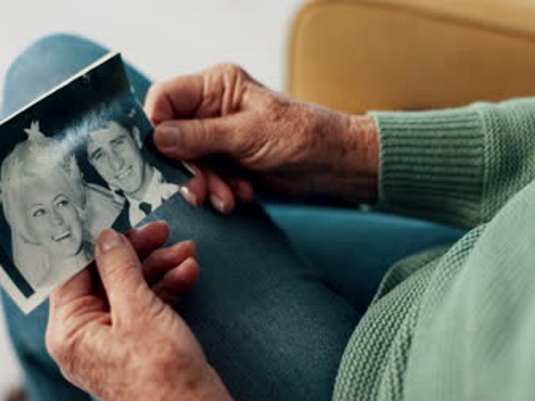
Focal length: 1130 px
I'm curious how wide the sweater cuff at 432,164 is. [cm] That'd be about 8.3cm.
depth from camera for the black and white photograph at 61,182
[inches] It's roughly 27.5in from the lens.
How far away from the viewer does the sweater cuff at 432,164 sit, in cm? 76.4cm, roughly.
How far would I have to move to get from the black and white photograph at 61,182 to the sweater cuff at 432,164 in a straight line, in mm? I get 251mm.
